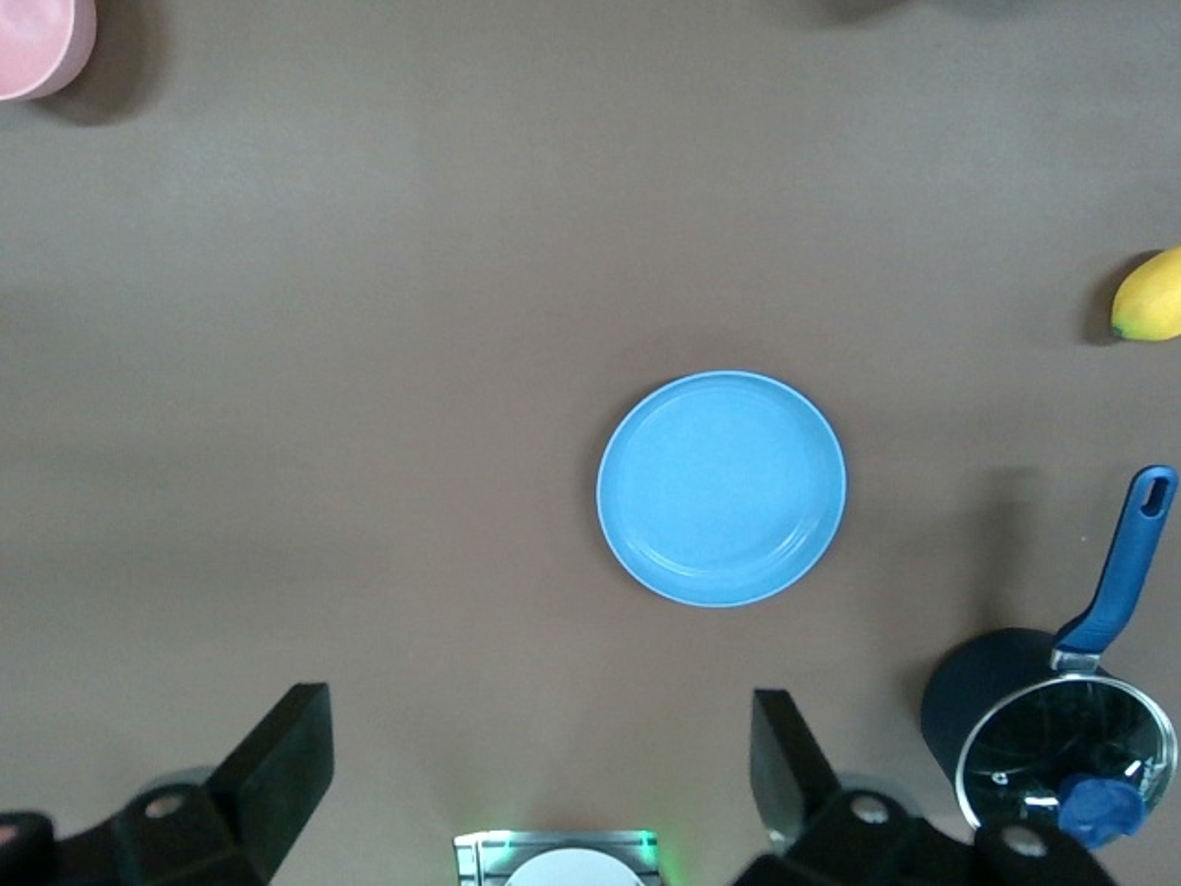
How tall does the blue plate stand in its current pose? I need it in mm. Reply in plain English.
I'd say 16 mm.
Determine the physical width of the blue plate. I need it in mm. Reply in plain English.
198 mm, roughly.
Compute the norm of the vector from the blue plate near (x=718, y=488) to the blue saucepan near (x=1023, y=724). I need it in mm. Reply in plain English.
Around 328 mm.
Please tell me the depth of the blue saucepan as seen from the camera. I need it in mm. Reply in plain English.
Looks like 596 mm.
